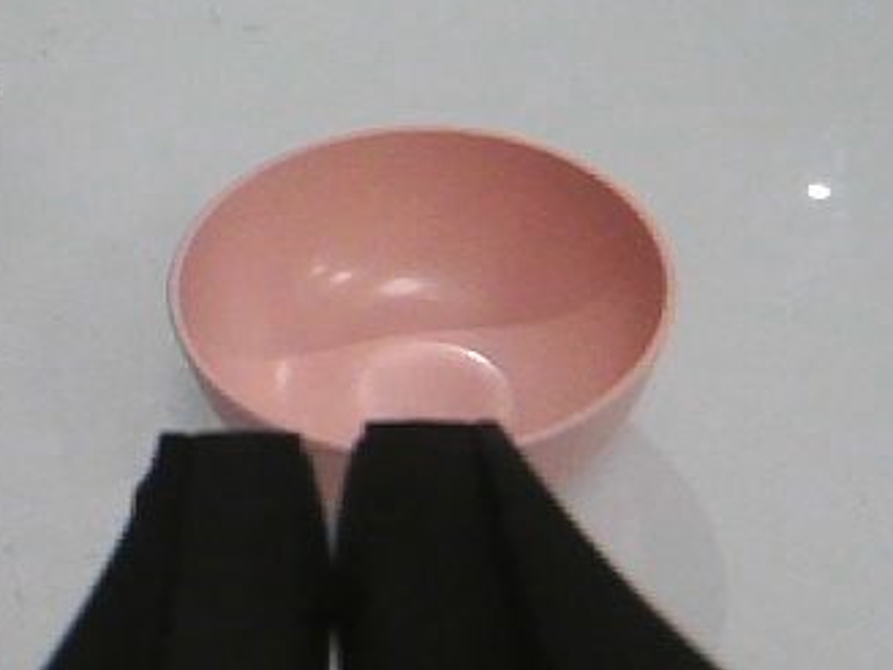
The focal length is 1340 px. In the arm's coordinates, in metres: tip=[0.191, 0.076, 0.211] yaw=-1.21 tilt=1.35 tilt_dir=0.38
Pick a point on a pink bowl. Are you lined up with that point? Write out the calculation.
Pink bowl: at (390, 273)
Spot straight below the gripper: (335, 529)
Offset right in the picture ≈ 0.005 m
Offset up in the picture ≈ 0.247 m
Picture right, in the arm's axes = (cos(yaw), sin(yaw)) = (cos(-1.21), sin(-1.21)) = (0.353, -0.936)
Picture up, in the arm's axes = (-sin(yaw), cos(yaw)) = (0.936, 0.353)
Move = offset right × picture right + offset up × picture up = 0.005 × (0.353, -0.936) + 0.247 × (0.936, 0.353) = (0.233, 0.083) m
New position = tip + move = (0.191, 0.076) + (0.233, 0.083) = (0.424, 0.159) m
Length of the move = √(0.233² + 0.083²) = 0.247 m
Lined up (within 0.02 m)? 0.247 ≥ 0.02, so no
